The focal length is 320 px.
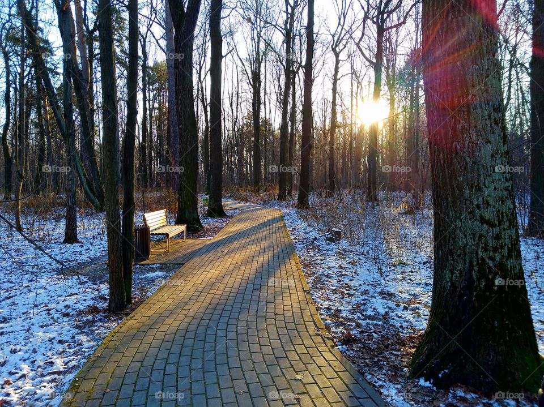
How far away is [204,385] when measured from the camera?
2.79 meters

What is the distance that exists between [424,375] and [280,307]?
2.13 metres

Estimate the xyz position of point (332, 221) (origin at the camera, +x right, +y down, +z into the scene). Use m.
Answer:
(2.05, 0.60, 10.96)

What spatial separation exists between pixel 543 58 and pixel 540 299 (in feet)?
23.6

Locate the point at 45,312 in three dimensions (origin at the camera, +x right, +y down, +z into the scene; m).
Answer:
(-3.31, 1.59, 4.69)

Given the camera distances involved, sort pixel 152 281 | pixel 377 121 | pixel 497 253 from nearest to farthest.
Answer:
1. pixel 497 253
2. pixel 152 281
3. pixel 377 121

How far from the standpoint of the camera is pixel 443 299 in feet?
9.68

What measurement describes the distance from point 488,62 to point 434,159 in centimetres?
88

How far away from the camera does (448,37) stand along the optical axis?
110 inches

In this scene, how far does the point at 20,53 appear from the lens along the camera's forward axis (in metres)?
13.9

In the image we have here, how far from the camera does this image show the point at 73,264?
23.9ft

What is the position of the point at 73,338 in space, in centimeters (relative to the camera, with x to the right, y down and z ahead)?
(-240, 164, 390)

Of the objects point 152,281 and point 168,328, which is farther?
point 152,281

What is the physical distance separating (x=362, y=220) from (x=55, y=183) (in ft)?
79.5

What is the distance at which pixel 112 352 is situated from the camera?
3.35 metres

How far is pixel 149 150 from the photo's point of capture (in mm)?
29906

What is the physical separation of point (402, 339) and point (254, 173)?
2323 centimetres

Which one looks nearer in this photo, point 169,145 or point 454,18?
point 454,18

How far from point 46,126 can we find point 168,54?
18614mm

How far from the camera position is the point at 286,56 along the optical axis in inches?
865

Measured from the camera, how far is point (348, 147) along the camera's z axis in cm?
3684

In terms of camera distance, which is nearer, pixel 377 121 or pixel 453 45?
pixel 453 45

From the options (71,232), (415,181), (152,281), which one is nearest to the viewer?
(152,281)
